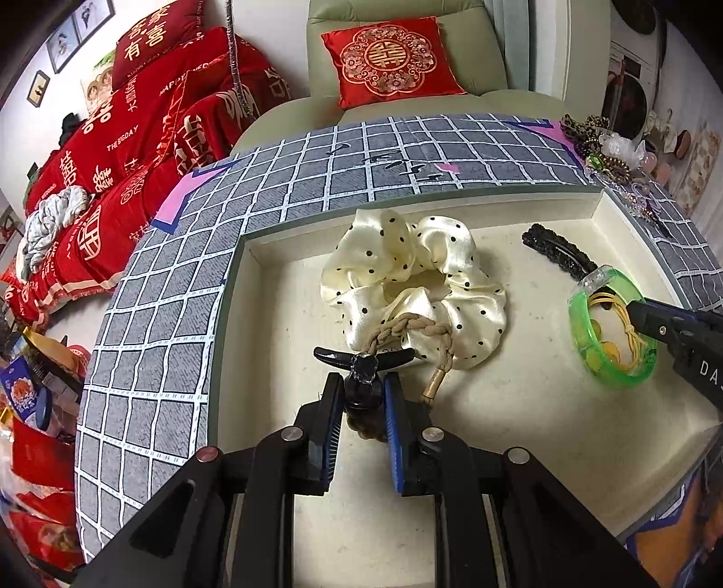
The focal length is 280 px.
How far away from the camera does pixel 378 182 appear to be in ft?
0.77

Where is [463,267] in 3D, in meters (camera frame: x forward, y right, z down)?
(0.128, 0.048, -0.020)

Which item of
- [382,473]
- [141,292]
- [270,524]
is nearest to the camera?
[270,524]

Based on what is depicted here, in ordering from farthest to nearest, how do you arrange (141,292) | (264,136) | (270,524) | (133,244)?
(133,244) → (264,136) → (141,292) → (270,524)

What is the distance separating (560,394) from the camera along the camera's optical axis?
0.12m

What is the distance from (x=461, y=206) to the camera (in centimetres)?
16.8

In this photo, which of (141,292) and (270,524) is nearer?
(270,524)

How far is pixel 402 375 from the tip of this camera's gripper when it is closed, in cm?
1.9

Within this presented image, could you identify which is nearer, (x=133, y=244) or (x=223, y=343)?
(x=223, y=343)

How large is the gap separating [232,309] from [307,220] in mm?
72

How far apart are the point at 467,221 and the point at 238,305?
15.7 centimetres

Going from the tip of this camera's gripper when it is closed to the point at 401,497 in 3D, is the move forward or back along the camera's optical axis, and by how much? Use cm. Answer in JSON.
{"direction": "back", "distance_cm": 2.6}

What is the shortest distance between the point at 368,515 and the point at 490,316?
114 millimetres

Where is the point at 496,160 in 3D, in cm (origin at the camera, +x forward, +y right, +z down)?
(23.9, 13.8, -15.6)

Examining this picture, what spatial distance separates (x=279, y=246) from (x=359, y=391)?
0.378 feet

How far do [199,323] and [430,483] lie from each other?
0.606 ft

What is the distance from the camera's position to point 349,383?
0.11m

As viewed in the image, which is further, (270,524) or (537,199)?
(537,199)

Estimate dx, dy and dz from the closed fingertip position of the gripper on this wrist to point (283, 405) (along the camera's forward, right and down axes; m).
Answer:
(0.006, -0.043, 0.016)

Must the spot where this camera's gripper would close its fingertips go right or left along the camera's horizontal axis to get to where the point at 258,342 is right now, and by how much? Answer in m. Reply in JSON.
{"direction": "left", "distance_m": 0.063}

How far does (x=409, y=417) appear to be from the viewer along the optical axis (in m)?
0.09

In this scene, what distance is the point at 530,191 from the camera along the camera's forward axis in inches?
6.32

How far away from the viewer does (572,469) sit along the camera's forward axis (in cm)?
9.3

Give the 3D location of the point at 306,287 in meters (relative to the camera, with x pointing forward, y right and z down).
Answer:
(0.176, -0.038, -0.014)

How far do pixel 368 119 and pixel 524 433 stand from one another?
779mm

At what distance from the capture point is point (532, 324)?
5.44 inches

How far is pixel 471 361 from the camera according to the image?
0.407ft
